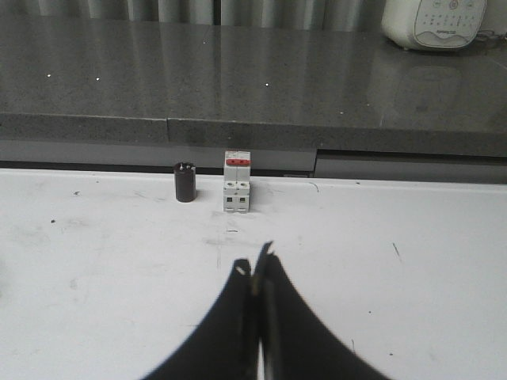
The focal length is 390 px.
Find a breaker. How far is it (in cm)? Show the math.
Position in the image: (236, 164)
Endpoints: (236, 151), (236, 211)
Apparent size = 211 - 151 = 60 px
True size: about 8.3 cm
Distance = focal length * true size / apparent size = 390 * 8.3 / 60 = 54.0 cm
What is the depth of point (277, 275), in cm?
9.9
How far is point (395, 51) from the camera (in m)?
0.93
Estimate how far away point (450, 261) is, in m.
0.48
